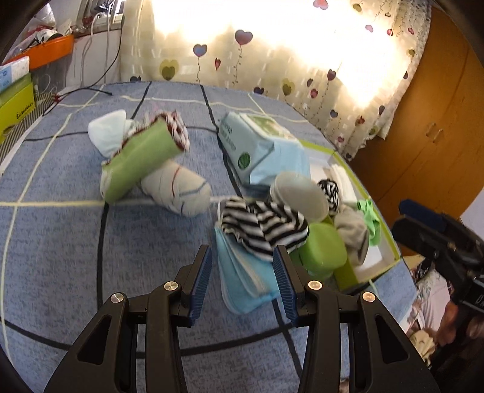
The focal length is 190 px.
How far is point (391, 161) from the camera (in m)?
0.78
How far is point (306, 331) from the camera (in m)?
0.15
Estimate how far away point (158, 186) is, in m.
0.17
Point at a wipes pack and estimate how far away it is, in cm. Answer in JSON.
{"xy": [261, 149], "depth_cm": 22.8}
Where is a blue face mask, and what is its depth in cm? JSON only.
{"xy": [247, 279], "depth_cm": 13.6}
